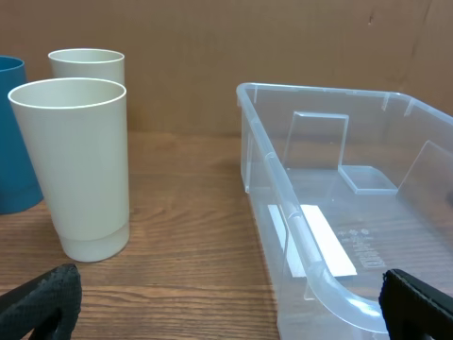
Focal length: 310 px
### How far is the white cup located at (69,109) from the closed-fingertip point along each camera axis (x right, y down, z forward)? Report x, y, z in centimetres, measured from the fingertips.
(-11.9, -7.9, 12.7)

